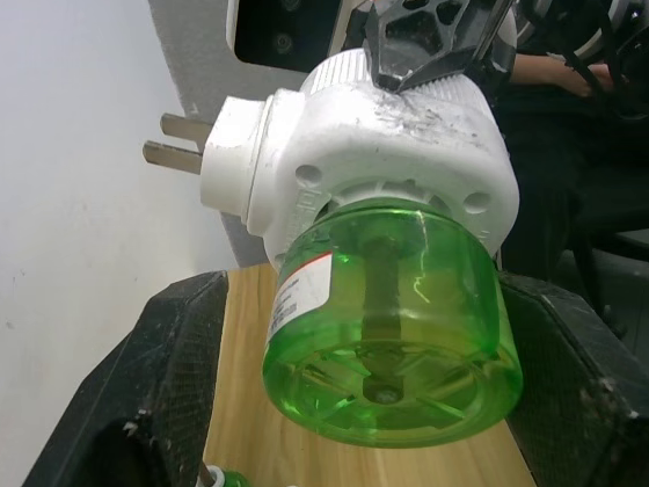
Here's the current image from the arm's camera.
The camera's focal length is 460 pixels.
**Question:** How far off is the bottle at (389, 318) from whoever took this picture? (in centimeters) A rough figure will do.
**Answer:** about 7 centimeters

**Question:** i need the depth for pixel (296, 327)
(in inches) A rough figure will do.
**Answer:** about 3 inches

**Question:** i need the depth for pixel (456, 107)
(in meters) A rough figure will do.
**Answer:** about 0.10 meters

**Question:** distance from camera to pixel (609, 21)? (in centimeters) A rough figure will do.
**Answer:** about 26 centimeters

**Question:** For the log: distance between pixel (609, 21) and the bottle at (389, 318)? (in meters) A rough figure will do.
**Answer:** about 0.27 meters

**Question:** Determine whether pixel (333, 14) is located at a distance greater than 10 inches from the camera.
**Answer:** no

